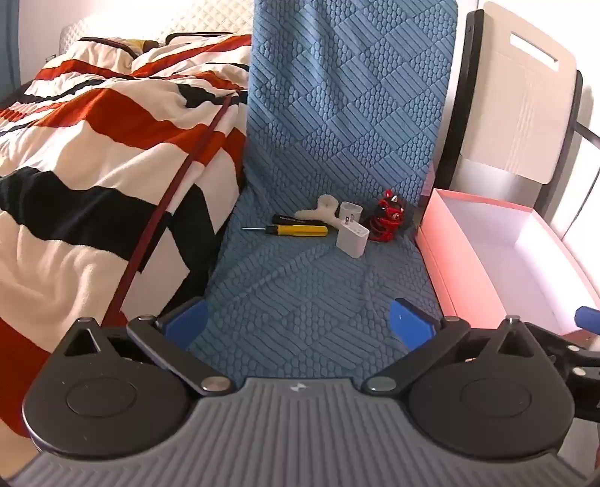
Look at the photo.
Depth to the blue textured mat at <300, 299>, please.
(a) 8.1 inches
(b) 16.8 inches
(b) 16.8 inches
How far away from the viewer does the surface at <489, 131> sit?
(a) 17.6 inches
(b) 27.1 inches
(a) 17.6 inches
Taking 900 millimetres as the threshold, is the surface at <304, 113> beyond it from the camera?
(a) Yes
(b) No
(b) No
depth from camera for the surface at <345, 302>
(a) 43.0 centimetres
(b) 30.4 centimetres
(a) 43.0 centimetres
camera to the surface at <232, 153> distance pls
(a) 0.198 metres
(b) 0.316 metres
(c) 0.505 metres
(c) 0.505 metres
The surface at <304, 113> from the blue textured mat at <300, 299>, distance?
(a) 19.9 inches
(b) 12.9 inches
(b) 12.9 inches
